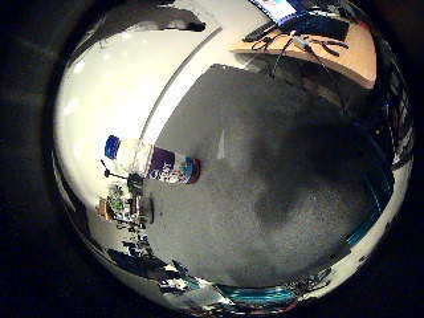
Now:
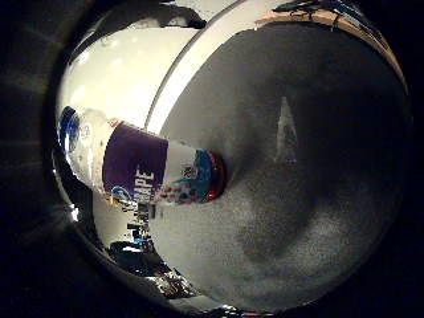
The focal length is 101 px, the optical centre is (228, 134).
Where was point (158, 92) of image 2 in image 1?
[150, 114]
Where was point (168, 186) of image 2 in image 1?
[175, 169]
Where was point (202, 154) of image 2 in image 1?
[189, 159]
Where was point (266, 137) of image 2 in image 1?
[216, 148]
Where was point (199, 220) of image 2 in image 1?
[189, 198]
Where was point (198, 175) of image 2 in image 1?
[187, 166]
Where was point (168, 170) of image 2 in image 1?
[175, 163]
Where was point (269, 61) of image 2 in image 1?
[223, 104]
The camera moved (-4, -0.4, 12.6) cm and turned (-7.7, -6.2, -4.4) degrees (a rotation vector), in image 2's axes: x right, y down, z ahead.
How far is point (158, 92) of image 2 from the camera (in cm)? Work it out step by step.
In image 1: (150, 114)
Lens distortion: too large to triangulate
Depth: about 59.4 cm
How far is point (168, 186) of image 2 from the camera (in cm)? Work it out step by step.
In image 1: (175, 169)
Lens distortion: too large to triangulate
Depth: about 6.3 cm
